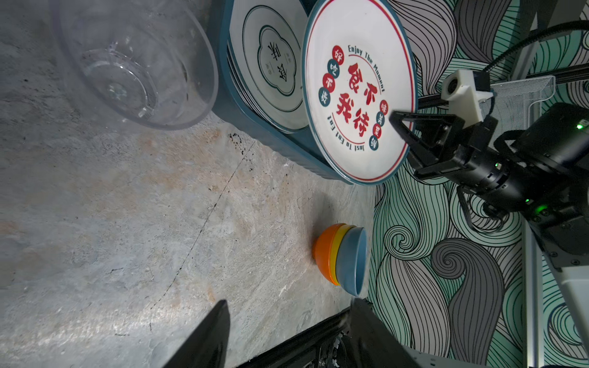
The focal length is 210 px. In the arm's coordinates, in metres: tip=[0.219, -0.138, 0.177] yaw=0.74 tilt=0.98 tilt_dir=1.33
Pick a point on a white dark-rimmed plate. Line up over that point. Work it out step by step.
White dark-rimmed plate: at (356, 95)
Going straight down, the gripper lands at: (149, 247)
Gap right in the picture ≈ 0.166 m
Gap up in the picture ≈ 0.156 m
Picture right, in the arm's axes = (cos(yaw), sin(yaw)) = (cos(0.74), sin(0.74)) = (0.738, 0.674)
Picture up, in the arm's axes = (-sin(yaw), cos(yaw)) = (-0.674, 0.738)
Move = gap right × picture right + gap up × picture up = 0.166 × (0.738, 0.674) + 0.156 × (-0.674, 0.738) = (0.017, 0.227) m
Goal = tip + move = (0.219, -0.138) + (0.017, 0.227) = (0.236, 0.089) m
Length of the move = √(0.017² + 0.227²) = 0.228 m
Lined up before the move (within 0.02 m)? 0.228 ≥ 0.02, so no
